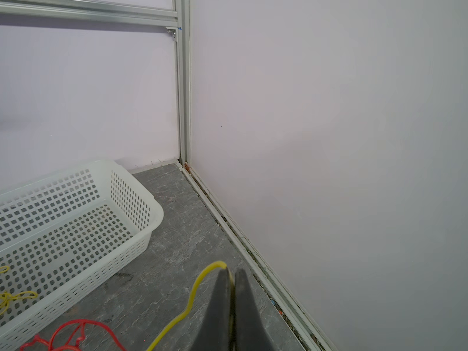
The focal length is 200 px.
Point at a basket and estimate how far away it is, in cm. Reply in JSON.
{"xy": [66, 228], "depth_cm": 43.9}
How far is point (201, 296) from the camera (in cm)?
37.6
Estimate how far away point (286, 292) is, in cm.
43.1
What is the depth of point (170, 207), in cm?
52.7
